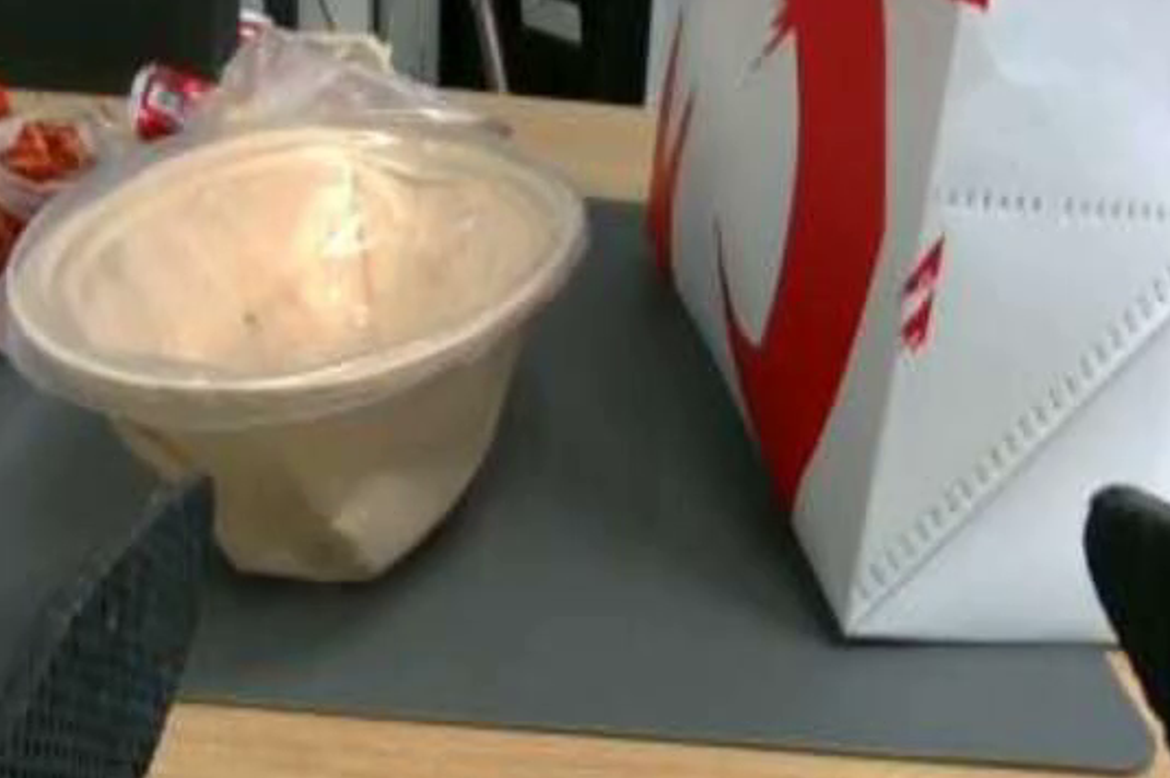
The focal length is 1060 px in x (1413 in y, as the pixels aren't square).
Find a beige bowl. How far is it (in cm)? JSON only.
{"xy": [291, 309], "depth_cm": 36.2}
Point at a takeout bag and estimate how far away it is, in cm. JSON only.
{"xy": [1131, 105], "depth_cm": 25.1}
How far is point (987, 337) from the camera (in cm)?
26.2
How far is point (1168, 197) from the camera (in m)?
0.260
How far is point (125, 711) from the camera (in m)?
0.100
